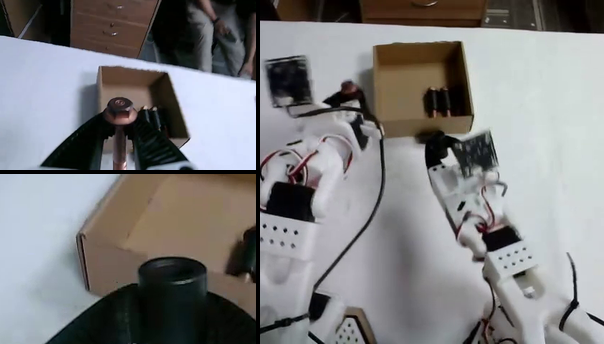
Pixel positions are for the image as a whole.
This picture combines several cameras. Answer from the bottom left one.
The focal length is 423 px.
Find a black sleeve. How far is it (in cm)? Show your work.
Pixel: (171, 342)
Edge pixels: (138, 327), (204, 327)
Apparent size = 204 - 138 = 66 px
True size ≈ 2.0 cm
Depth = focal length · true size / apparent size = 423 · 2.0 / 66 = 12.8 cm
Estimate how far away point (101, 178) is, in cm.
36.0
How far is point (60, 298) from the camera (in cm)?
26.6
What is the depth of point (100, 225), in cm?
25.9
